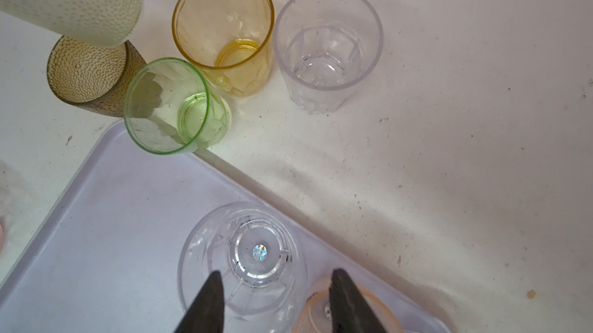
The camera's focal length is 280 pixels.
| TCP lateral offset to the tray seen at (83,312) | 7.2 in left |
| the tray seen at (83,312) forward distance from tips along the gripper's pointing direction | 3.8 in |
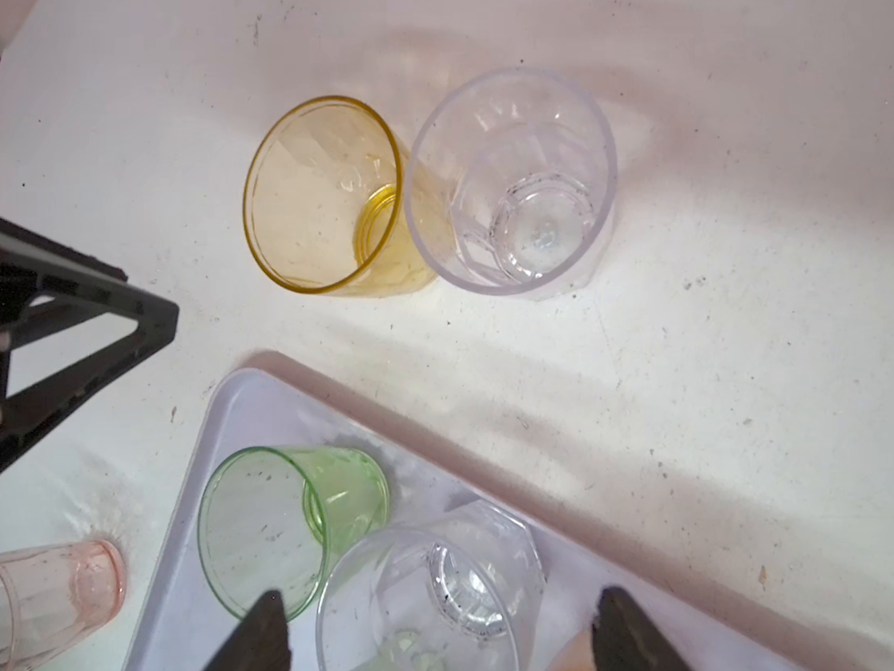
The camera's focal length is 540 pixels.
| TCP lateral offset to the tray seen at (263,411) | 4.5 in left |
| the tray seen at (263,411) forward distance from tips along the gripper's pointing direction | 8.7 in |
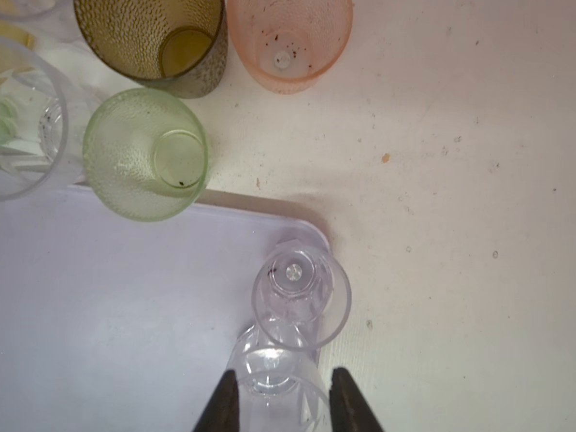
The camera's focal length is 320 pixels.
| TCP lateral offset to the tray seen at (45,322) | 8.1 in left |
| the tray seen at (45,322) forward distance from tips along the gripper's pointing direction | 5.6 in |
